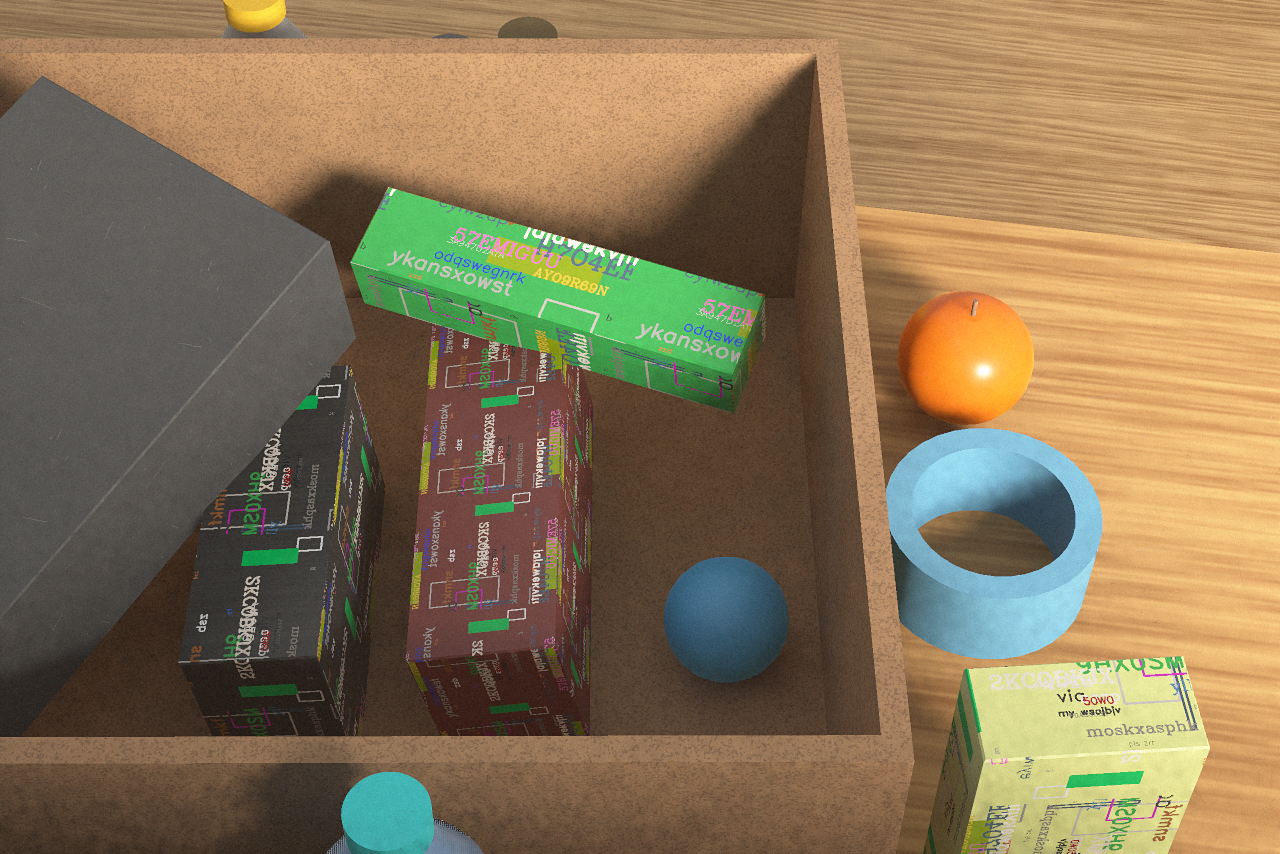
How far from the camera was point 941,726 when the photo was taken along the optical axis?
940 millimetres

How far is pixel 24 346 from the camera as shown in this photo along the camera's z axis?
2.805 feet

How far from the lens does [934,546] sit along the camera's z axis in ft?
3.30

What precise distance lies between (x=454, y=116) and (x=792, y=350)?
217 mm

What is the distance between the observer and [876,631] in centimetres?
76.8

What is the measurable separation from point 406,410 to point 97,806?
0.35 metres

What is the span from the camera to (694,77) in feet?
3.26

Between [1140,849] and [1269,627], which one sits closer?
[1140,849]

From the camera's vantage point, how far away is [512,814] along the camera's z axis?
2.488 feet

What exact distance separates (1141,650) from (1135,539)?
66 millimetres

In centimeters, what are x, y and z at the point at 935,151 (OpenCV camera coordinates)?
(36.1, -33.7, 252.7)

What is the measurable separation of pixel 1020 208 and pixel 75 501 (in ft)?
5.91

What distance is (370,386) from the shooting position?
106.8cm

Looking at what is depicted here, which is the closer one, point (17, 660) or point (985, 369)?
point (17, 660)

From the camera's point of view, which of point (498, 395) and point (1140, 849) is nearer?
point (1140, 849)

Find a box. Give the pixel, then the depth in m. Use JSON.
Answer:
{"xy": [290, 578], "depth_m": 0.874}

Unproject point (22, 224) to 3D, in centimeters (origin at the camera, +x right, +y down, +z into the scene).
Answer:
(-26.4, -8.7, 88.4)

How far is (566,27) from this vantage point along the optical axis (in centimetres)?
267.8
